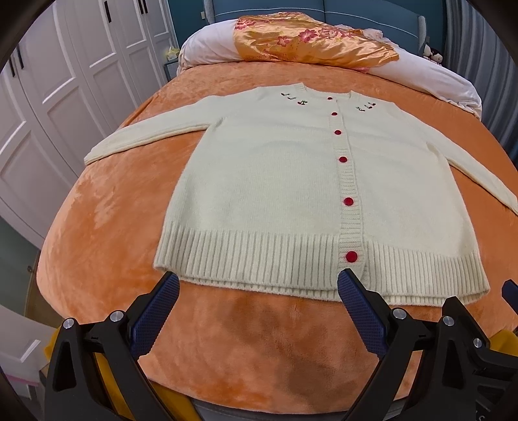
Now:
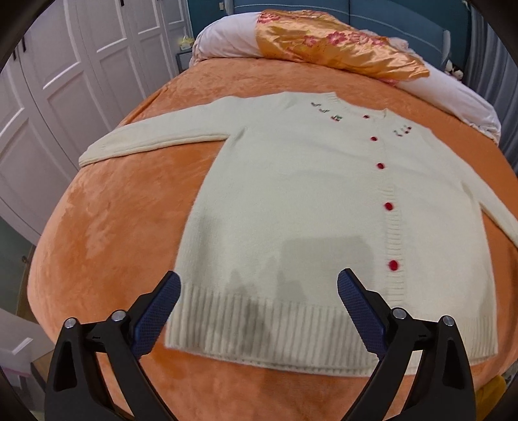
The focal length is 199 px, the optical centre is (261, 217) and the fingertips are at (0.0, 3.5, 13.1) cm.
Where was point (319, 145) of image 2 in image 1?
[284, 123]
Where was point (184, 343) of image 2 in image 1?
[168, 266]
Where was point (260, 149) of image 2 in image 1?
[235, 131]
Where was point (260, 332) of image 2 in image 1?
[231, 257]
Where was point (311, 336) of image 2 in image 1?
[275, 259]
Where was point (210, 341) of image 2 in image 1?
[190, 266]
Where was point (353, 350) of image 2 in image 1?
[316, 271]
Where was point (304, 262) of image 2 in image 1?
[268, 204]
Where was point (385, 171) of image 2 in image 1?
[342, 135]
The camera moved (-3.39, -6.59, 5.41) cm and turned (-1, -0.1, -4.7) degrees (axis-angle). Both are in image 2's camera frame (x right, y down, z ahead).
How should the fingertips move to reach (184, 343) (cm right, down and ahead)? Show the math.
Same point in image 1: (168, 266)
Lens distortion: too large to triangulate
Depth ≈ 14.5 cm
Right of the camera ≈ -7.1 cm
Down from the camera ≈ 11.5 cm
From the fingertips = (right, down, depth) − fingertips = (-7.1, 11.5, 14.5) − (0.0, 3.5, 13.1) = (-7.1, 8.0, 1.4) cm
Between the fingers? no
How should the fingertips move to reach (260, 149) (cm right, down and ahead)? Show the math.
Same point in image 1: (235, 131)
Lens distortion: too large to triangulate
Depth ≈ 28.8 cm
Right of the camera ≈ -0.1 cm
Down from the camera ≈ -10.1 cm
From the fingertips = (right, down, depth) − fingertips = (-0.1, -10.1, 28.8) − (0.0, 3.5, 13.1) = (-0.1, -13.6, 15.7) cm
Between the fingers? no
